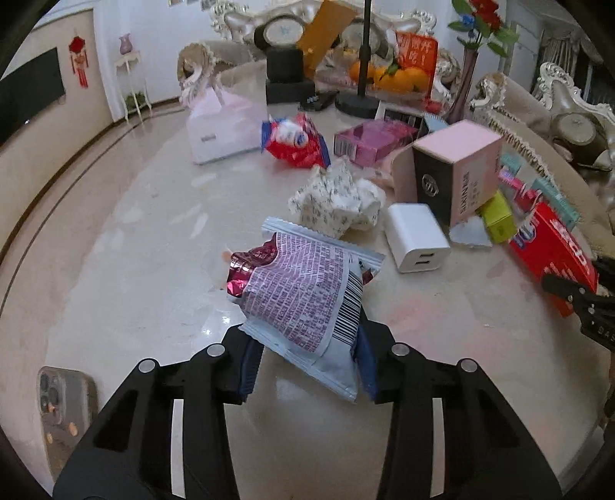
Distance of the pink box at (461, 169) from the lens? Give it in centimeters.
13.3 cm
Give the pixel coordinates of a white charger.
(417, 236)
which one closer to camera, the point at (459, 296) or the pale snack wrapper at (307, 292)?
the pale snack wrapper at (307, 292)
